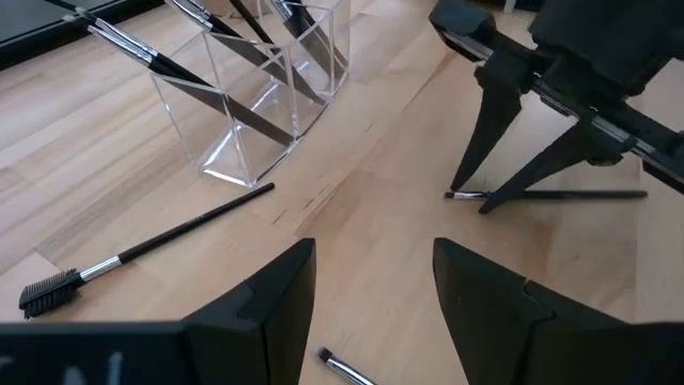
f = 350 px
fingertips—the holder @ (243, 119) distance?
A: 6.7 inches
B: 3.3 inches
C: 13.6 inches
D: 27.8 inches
A
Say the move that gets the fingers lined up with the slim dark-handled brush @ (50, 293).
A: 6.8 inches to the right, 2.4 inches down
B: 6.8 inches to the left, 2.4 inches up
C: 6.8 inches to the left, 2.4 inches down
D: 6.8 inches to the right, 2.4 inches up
C
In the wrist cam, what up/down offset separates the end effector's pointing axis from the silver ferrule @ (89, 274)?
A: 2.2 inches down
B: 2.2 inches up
A
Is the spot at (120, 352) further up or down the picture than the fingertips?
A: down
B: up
A
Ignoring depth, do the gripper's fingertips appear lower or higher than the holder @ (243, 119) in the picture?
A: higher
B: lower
B
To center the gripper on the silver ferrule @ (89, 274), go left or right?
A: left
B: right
A
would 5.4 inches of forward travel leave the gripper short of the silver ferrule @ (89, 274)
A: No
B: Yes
A
